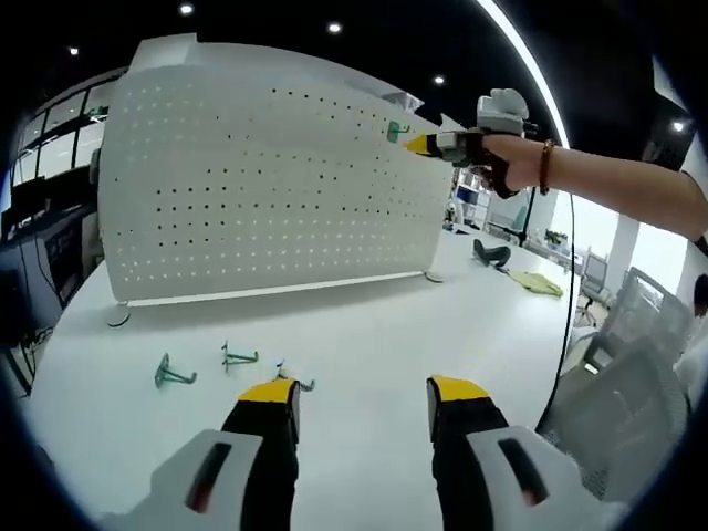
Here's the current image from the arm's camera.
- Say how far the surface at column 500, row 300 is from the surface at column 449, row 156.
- 42.3 centimeters
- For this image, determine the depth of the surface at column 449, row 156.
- 28.8 centimeters
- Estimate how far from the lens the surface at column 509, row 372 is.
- 28.2 centimeters
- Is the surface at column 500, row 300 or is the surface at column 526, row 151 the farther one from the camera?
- the surface at column 500, row 300
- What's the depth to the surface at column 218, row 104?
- 21.7 centimeters
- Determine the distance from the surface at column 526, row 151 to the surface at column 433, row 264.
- 52.7 centimeters
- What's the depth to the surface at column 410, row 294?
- 48.3 centimeters
